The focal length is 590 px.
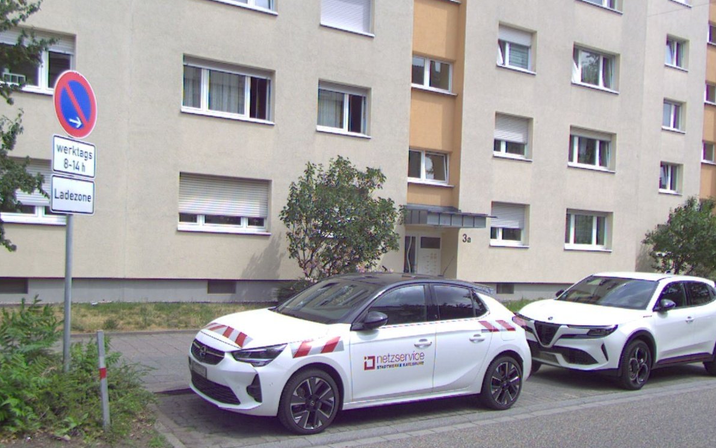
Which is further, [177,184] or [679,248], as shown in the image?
[679,248]

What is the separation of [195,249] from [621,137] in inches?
664

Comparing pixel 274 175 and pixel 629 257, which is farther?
pixel 629 257

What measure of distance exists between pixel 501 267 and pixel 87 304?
13301 millimetres

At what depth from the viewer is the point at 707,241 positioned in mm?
26698

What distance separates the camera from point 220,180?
14953 mm

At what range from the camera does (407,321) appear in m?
6.29

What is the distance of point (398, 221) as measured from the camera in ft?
58.4

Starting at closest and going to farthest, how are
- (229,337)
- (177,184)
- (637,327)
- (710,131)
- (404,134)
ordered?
(229,337), (637,327), (177,184), (404,134), (710,131)

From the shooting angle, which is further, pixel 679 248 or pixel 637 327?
pixel 679 248

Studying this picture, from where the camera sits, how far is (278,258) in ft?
51.3

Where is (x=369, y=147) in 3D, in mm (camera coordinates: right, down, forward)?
(278, -2074, 17258)

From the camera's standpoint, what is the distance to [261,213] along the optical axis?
610 inches

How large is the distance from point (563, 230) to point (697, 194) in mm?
13391

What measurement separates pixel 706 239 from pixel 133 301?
2307 cm

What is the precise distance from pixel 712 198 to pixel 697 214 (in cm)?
655

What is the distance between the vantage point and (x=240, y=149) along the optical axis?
15.0 meters

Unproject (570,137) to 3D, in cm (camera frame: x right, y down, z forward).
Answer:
(745, -289, 2233)

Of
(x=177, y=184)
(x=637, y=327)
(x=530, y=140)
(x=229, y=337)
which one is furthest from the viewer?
(x=530, y=140)

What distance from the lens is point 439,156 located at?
1949 centimetres

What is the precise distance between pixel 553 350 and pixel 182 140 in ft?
31.9

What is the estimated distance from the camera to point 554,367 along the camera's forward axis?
9.31 meters

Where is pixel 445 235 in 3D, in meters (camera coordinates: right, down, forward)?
(2.71, 0.37, 19.27)
